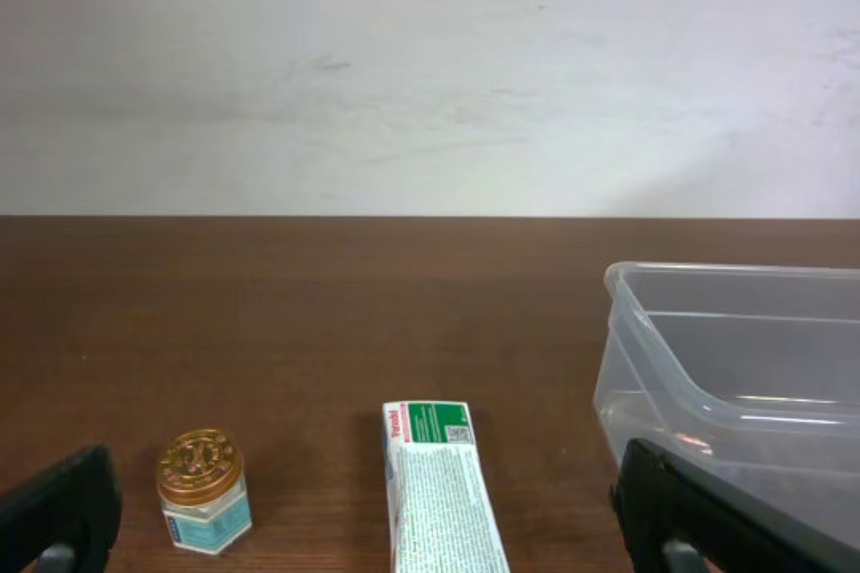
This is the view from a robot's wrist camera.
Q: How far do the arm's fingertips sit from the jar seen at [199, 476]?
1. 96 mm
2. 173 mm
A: 2. 173 mm
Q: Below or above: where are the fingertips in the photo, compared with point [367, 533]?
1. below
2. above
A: 2. above
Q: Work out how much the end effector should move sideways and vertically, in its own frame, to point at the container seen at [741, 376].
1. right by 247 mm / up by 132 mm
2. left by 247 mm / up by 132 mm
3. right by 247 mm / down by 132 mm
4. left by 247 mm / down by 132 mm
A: 3. right by 247 mm / down by 132 mm
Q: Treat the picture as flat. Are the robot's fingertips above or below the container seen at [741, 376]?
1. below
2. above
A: 1. below
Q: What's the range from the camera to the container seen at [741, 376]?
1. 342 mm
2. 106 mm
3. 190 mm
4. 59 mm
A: 1. 342 mm
